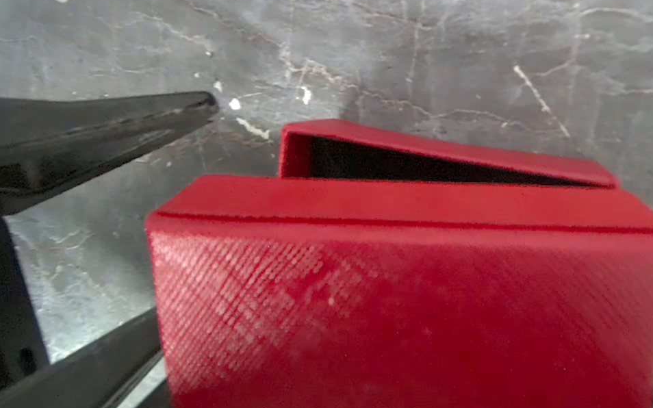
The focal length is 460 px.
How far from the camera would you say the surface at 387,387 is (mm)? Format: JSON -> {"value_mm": 79}
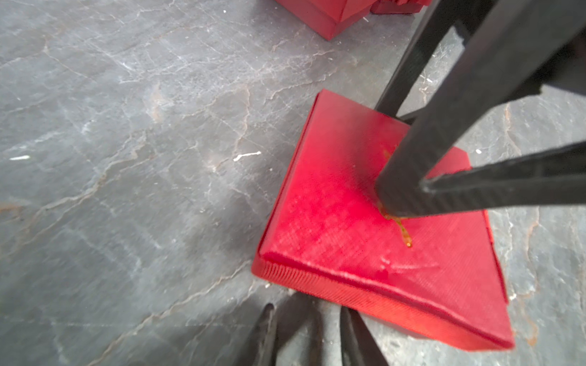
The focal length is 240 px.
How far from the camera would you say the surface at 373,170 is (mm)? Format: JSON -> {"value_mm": 97}
